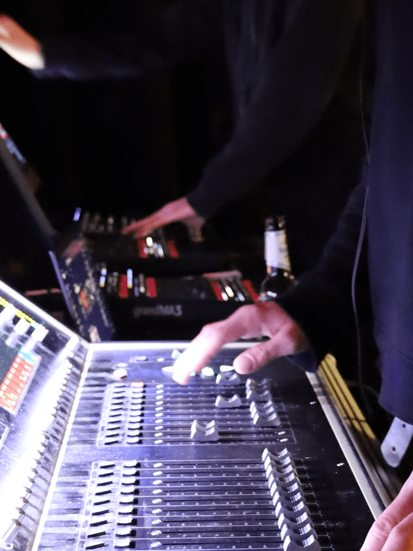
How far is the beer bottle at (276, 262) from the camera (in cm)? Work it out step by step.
Endpoints: (280, 215), (274, 299)
Physical size ≈ 21.5 cm
Size in the image = √((280 − 274)² + (299 − 215)²) = 84 px
Focal length ≈ 700 px
Distance from the camera = focal length × physical size ÷ size in the image = 700 × 21.5 ÷ 84 = 179.2 cm
